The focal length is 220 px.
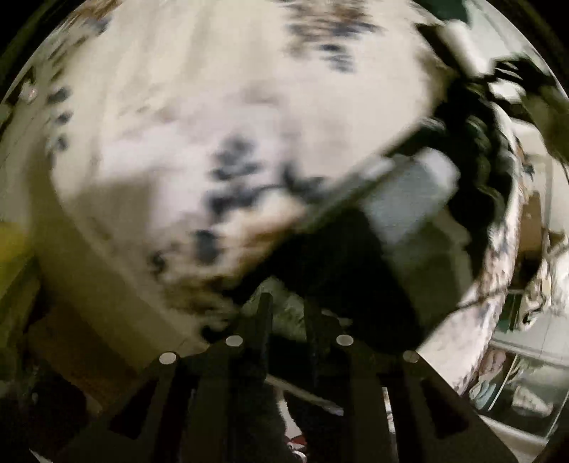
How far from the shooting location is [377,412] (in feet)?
0.133

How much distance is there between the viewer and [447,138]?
0.168m

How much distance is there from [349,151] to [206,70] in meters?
0.124

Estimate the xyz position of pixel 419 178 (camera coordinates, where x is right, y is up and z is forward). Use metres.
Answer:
(0.109, 0.051, 0.148)

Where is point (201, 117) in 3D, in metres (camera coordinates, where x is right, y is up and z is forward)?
(-0.057, 0.084, 0.123)

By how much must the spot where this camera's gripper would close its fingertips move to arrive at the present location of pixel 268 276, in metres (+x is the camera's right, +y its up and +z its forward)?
(-0.011, 0.010, 0.019)

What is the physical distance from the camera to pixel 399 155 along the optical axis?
0.496ft

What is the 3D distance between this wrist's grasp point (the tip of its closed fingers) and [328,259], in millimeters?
45

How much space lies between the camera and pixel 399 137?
0.151 metres

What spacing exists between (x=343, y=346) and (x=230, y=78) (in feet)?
0.569

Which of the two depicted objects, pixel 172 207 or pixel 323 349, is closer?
pixel 323 349

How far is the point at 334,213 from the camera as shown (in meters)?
0.153

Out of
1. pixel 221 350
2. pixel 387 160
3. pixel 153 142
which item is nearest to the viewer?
pixel 221 350

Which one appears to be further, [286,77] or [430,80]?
[430,80]

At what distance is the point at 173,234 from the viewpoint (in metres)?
0.128

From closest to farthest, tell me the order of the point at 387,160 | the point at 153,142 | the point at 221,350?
the point at 221,350, the point at 153,142, the point at 387,160

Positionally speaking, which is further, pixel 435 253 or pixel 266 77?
pixel 435 253

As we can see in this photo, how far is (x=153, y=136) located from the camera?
0.114m

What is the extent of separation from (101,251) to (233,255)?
0.353ft

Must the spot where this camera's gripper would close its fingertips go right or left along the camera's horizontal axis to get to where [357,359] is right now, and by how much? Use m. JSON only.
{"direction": "right", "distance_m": 0.025}

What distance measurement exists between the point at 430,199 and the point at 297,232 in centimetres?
11.6

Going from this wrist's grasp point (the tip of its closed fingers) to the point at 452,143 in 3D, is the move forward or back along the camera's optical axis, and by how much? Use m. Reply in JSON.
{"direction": "forward", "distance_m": 0.038}

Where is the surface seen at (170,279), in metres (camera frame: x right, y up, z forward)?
(-0.079, -0.026, 0.133)

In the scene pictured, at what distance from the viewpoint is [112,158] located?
4.18 inches

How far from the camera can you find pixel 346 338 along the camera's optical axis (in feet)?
0.252

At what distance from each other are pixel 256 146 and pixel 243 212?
0.150 ft

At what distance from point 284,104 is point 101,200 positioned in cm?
14.7
